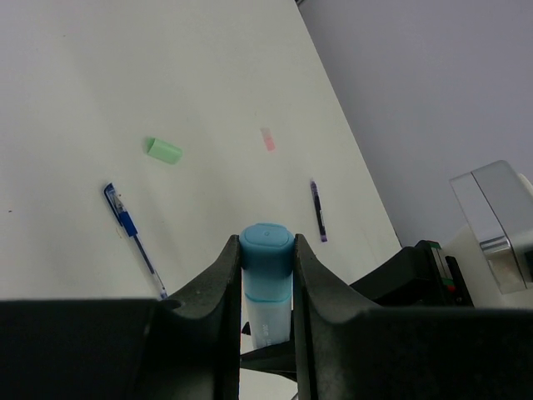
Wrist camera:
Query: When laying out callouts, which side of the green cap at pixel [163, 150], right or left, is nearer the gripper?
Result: right
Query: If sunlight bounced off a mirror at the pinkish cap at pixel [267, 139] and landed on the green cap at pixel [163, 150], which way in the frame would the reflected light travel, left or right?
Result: left
